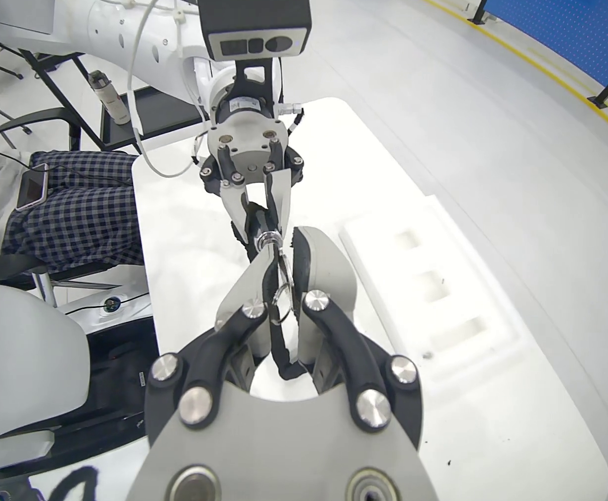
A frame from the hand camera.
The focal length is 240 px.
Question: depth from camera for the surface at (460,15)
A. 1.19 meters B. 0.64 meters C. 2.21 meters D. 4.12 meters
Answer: C

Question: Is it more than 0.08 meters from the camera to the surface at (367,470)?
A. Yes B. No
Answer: B

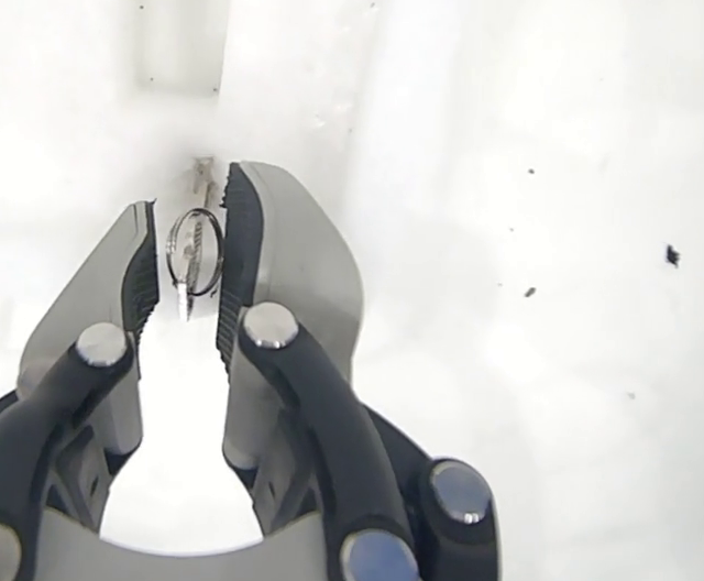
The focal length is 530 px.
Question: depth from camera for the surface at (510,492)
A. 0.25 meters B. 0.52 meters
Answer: A

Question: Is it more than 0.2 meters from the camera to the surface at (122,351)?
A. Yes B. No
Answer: B

